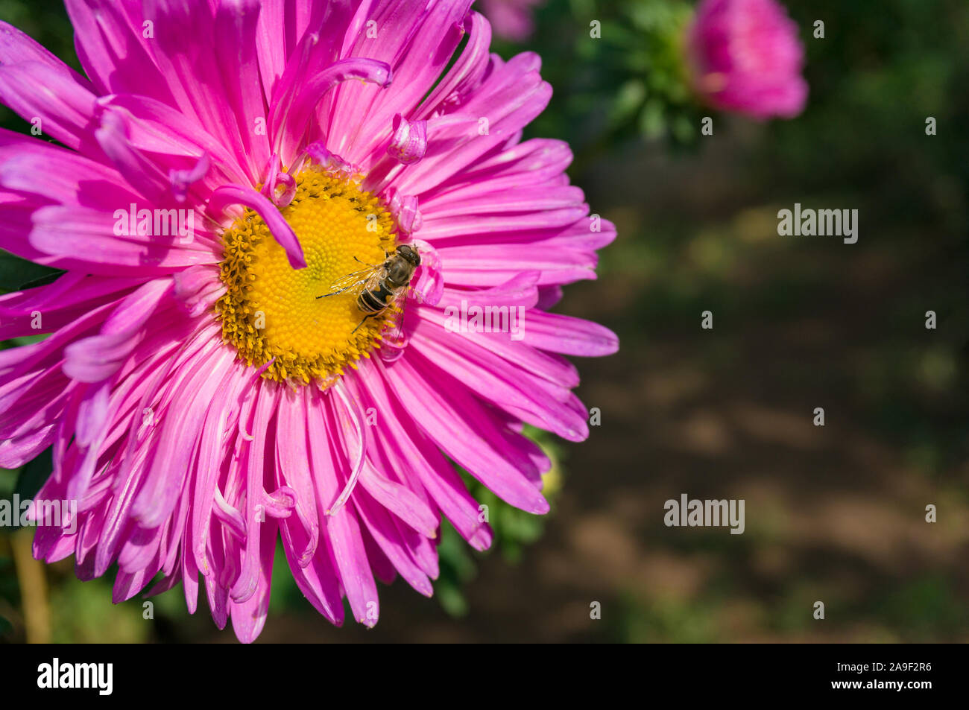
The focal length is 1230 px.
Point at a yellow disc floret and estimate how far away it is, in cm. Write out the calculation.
Pixel: (293, 293)
Opposite edges: (265, 377), (343, 177)
Apparent size = √((343 − 265)² + (377 − 177)²) = 215 px
Real size ≈ 3.0 cm
Depth = focal length × real size ÷ apparent size = 1230 × 3.0 ÷ 215 = 17.2 cm
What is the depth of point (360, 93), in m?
0.167
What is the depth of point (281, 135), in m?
0.163
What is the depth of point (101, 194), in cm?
14.6
